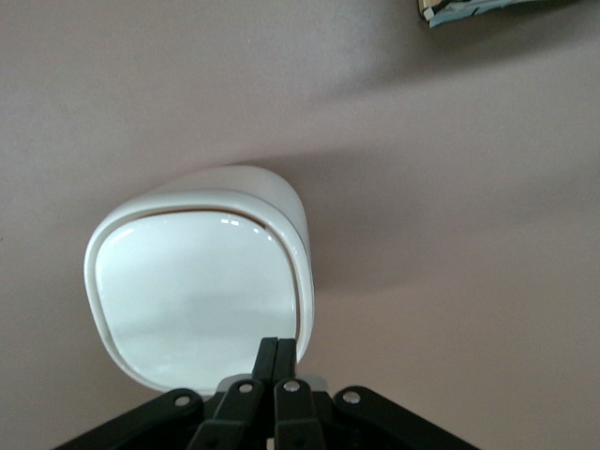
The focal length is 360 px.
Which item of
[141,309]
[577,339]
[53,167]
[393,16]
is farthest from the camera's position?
[577,339]

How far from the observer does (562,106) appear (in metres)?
0.300

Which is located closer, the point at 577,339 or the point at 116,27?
the point at 116,27

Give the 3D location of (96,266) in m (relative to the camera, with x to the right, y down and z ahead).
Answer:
(-0.118, 0.023, 0.204)

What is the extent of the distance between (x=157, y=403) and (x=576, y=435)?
1.662ft

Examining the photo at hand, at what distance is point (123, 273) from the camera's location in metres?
0.202

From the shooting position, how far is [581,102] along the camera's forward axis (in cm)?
29.9

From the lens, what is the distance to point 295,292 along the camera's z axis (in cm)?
20.8

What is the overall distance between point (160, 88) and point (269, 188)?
0.462 feet

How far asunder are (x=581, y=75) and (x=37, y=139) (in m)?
0.465

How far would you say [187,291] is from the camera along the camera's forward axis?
0.672ft

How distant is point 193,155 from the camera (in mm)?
318

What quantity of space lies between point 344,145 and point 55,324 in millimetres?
349

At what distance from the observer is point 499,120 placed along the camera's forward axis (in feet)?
0.997

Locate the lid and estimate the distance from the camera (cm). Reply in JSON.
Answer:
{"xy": [196, 300], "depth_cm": 20.7}

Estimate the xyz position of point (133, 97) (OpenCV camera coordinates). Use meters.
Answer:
(-0.144, -0.108, 0.304)

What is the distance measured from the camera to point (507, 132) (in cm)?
30.7
